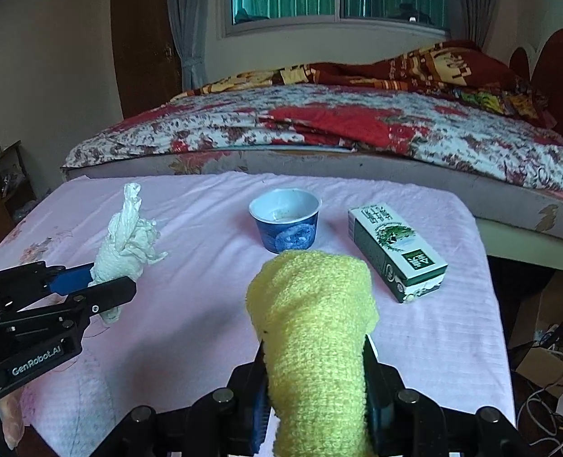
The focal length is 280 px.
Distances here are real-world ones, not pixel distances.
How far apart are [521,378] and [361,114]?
815mm

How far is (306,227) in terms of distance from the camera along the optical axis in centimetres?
31.3

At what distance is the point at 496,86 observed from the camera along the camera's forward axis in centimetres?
82.4

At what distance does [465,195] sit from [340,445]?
0.548 metres

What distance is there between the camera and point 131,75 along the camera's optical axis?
1.996 m

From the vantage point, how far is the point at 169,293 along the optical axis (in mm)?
298

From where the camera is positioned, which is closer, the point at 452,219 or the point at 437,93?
the point at 452,219

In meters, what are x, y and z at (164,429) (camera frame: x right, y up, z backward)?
(-0.036, -0.055, -0.060)

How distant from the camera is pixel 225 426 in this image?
0.203 feet

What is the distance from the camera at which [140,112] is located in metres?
2.189

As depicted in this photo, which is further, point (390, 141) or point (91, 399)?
point (390, 141)

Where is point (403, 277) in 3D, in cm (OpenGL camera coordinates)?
(11.1, -4.3, -23.3)

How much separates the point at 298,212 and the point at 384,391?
29.8cm

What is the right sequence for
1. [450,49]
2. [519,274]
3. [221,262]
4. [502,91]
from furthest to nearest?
[450,49] > [502,91] > [519,274] > [221,262]

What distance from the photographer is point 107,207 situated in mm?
515

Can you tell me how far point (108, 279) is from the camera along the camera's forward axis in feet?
0.531

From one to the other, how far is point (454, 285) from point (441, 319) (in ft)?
0.180

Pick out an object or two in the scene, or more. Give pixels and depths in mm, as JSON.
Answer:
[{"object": "pink-covered table", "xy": [437, 334], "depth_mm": 211}, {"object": "soft yellow knitted cloth", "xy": [315, 348], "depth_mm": 85}]
